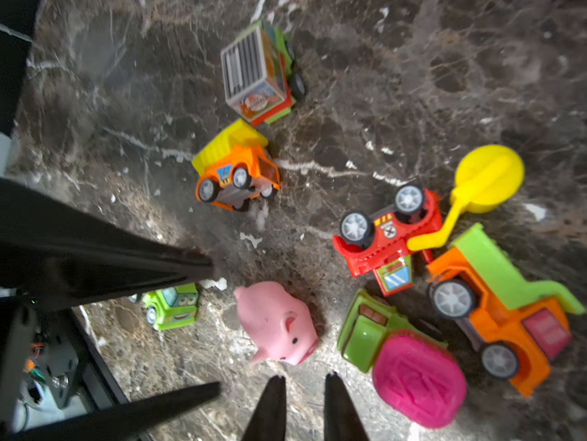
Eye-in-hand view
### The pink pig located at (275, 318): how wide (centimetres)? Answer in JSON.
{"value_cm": 3.4}

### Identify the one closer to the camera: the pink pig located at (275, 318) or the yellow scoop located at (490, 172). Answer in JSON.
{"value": "yellow scoop"}

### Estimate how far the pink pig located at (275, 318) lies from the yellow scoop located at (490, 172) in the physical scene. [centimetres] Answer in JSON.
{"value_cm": 10.5}

